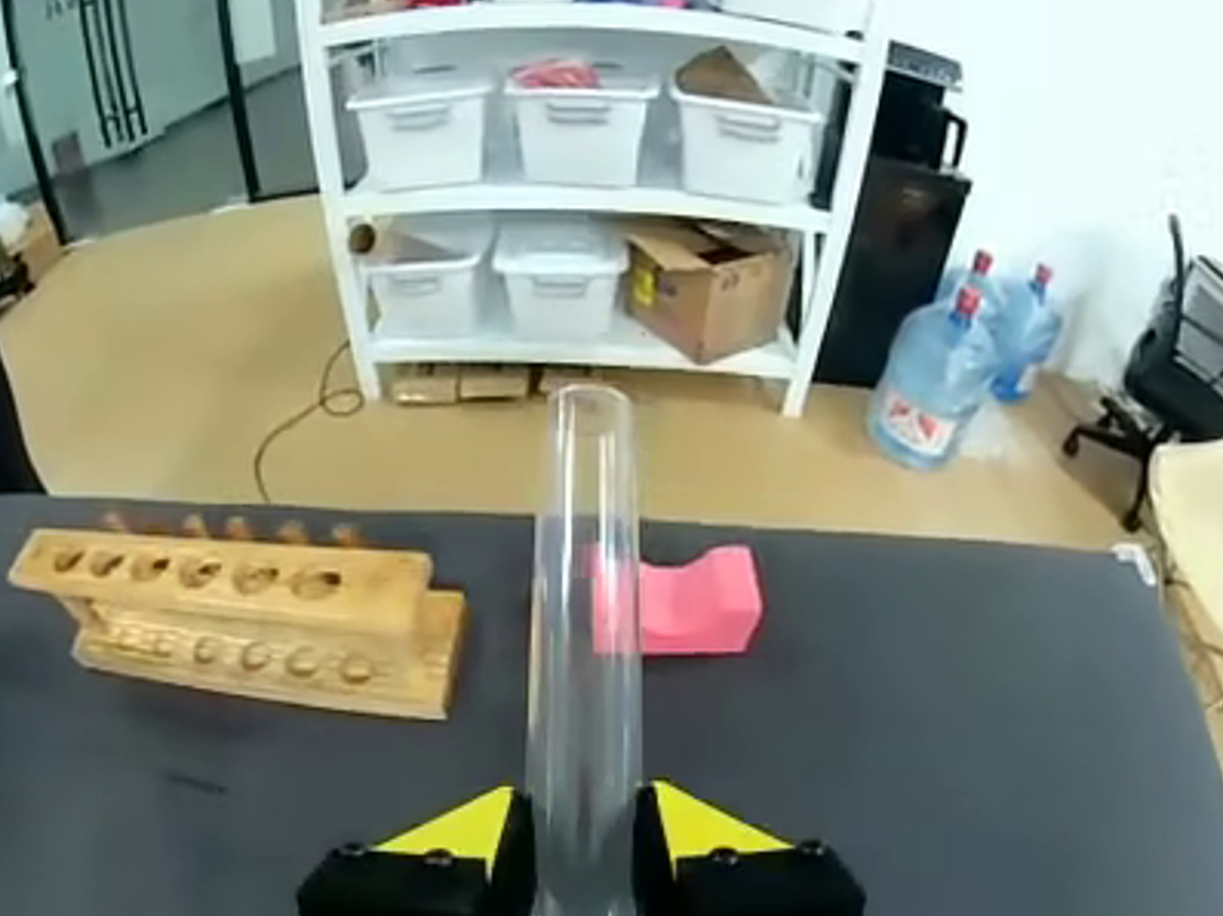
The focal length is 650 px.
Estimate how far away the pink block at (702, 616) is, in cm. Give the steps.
True span ≈ 5.1 cm
Endpoints: (702, 554), (702, 656)
Span in the image = 656 - 554 = 102 px
Distance from the camera = focal length × true span / span in the image = 650 × 5.1 / 102 = 32.5 cm
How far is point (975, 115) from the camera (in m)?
1.34
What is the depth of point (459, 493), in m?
1.46
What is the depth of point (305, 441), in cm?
155.8
